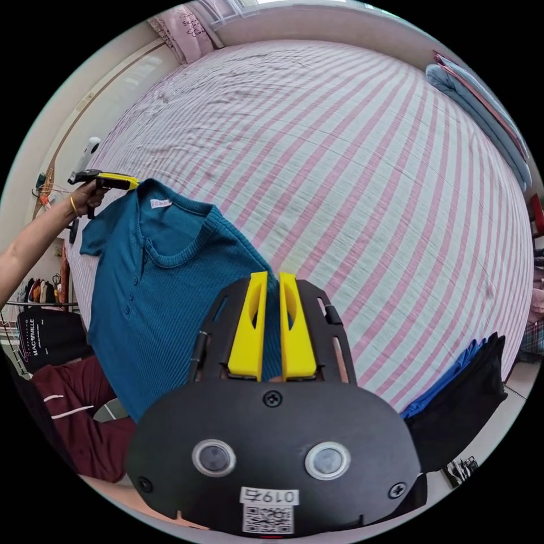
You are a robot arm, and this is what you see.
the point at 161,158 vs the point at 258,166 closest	The point at 258,166.
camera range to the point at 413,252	6.1 inches.
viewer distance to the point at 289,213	7.7 inches.
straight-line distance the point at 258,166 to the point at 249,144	2.3 inches.
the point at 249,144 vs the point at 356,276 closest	The point at 356,276.
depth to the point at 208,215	7.8 inches.
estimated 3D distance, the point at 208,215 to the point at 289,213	4.3 inches.
